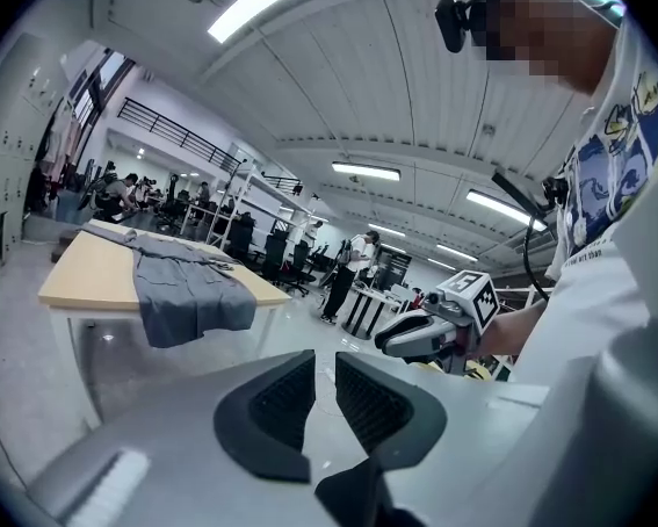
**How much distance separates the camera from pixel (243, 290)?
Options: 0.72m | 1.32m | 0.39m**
0.72m

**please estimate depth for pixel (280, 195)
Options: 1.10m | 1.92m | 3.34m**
3.34m

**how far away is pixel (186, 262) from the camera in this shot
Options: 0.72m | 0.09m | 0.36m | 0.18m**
0.72m

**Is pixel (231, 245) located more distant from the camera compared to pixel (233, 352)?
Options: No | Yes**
Yes

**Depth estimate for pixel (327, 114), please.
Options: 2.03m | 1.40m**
2.03m

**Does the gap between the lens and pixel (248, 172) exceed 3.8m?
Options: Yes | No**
No

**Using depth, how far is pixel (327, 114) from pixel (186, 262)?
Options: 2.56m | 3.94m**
2.56m

